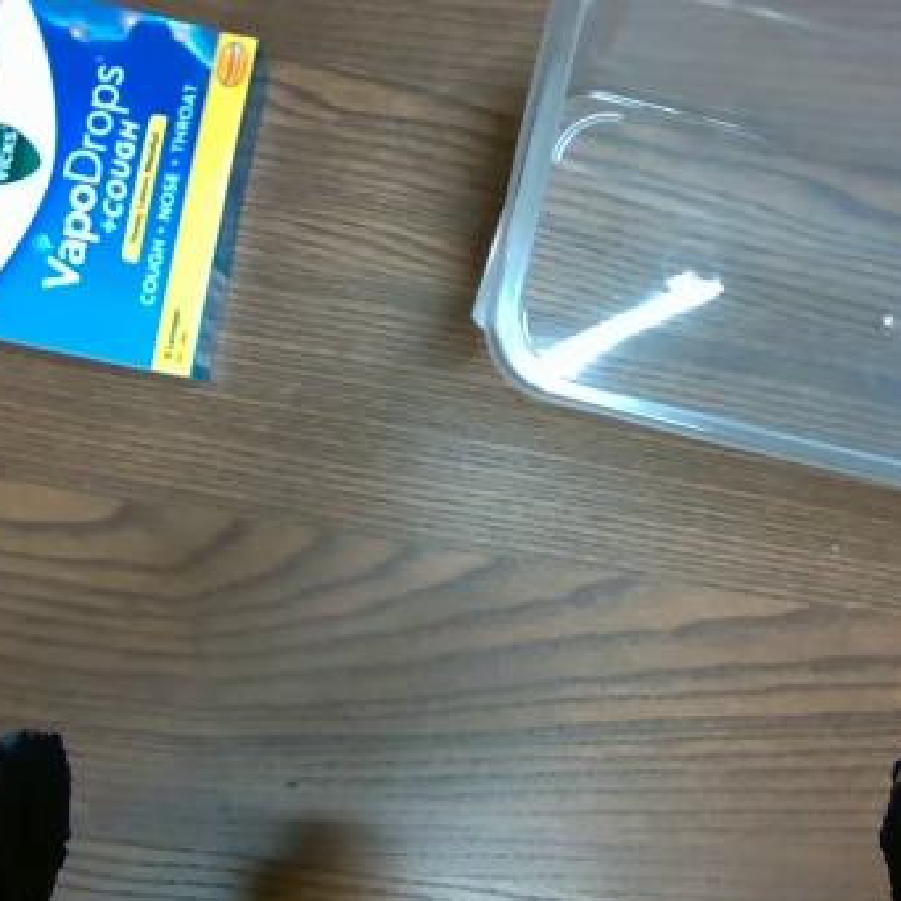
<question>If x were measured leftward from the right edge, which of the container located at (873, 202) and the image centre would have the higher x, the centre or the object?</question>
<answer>The centre.</answer>
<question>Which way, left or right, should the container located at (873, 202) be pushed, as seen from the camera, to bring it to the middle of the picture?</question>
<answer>Left.</answer>
